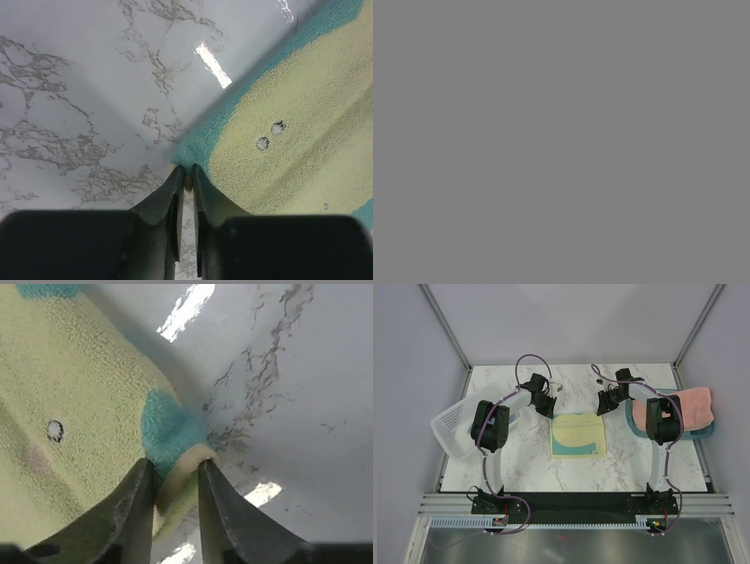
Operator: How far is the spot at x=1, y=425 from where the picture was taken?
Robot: It's roughly 19.5 centimetres from the lens.
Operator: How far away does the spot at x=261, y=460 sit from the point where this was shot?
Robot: About 15.2 centimetres.
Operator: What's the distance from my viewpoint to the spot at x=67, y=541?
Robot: The camera is 8.2 centimetres from the spot at x=67, y=541.
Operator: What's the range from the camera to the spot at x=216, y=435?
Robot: That's 15.8 centimetres.
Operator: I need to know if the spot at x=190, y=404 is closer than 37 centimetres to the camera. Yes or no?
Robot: Yes.
